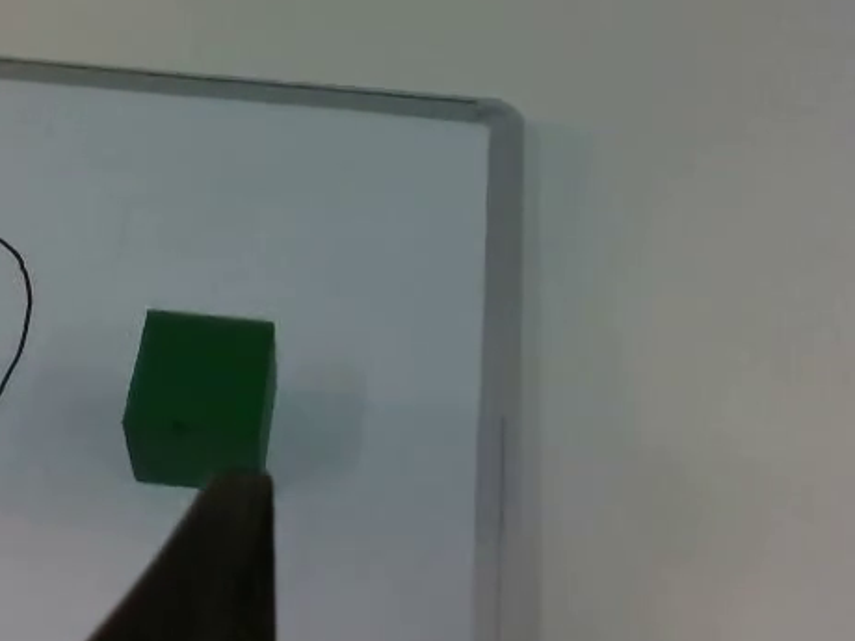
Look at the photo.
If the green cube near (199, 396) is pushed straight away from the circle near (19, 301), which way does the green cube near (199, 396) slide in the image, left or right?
right
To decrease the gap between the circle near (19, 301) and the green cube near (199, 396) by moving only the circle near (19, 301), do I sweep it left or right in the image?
right
